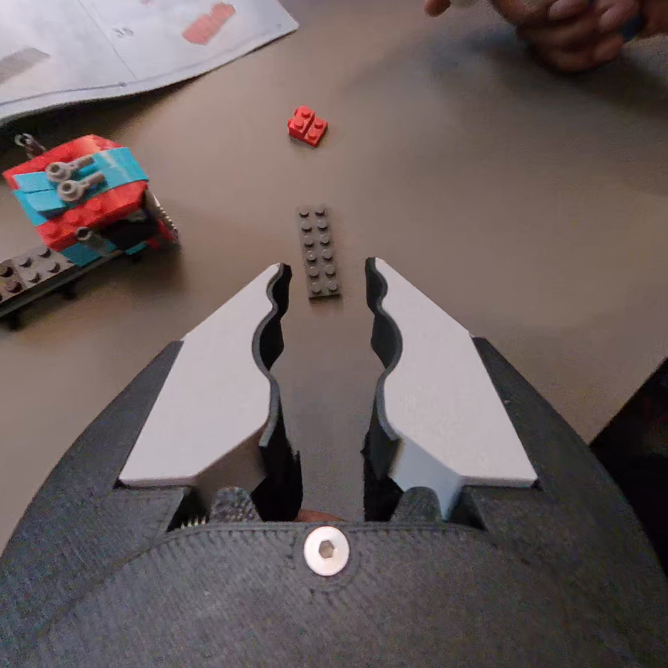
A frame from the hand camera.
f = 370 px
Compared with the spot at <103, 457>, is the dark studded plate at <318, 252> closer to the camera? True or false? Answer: False.
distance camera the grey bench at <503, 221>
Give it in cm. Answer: Around 19.9 centimetres.
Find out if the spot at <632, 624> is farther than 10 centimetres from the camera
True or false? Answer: False.
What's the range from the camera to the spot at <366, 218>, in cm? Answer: Around 18.9 centimetres.
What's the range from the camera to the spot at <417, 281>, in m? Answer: Around 0.187 metres.
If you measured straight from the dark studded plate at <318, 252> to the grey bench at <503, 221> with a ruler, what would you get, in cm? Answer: Around 10.5 centimetres.
